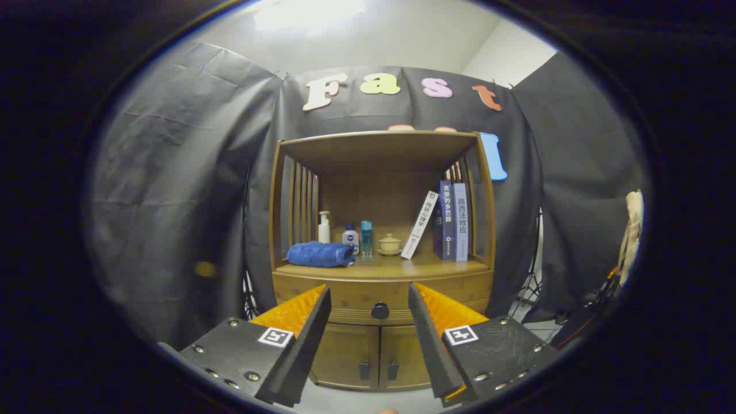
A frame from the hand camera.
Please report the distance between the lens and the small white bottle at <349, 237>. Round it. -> 69 cm
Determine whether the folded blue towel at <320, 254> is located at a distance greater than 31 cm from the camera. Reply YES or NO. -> YES
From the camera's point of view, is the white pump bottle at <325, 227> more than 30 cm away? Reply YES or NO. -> YES
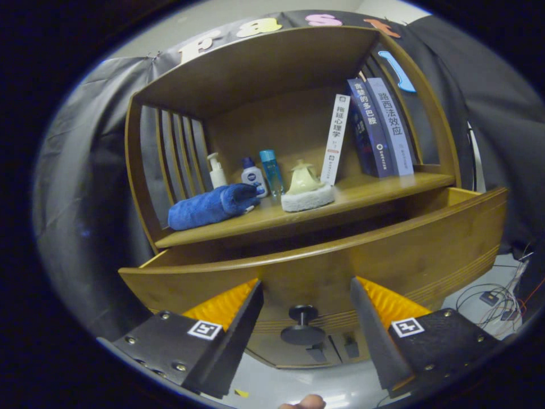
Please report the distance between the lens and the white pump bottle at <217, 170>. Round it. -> 53 cm
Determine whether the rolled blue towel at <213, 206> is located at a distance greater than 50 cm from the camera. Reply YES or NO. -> NO
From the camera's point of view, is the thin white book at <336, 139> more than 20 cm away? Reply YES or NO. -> YES
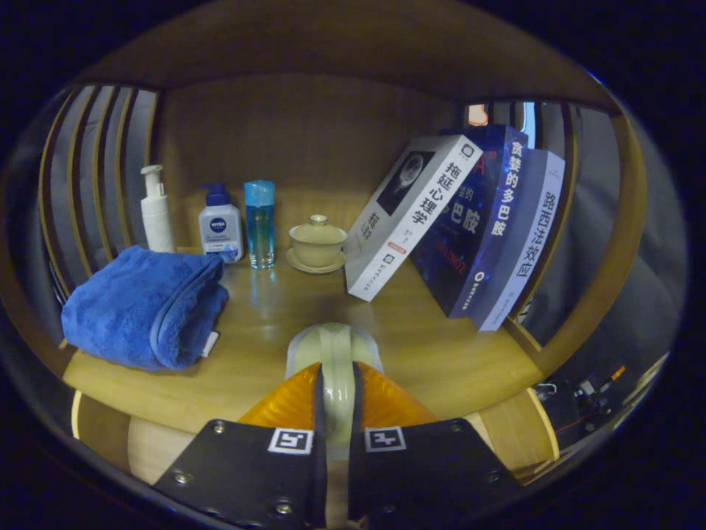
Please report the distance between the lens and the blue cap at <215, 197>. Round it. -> 29 cm
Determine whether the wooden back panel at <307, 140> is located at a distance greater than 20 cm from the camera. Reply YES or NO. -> YES
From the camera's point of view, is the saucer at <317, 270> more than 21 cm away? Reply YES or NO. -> YES
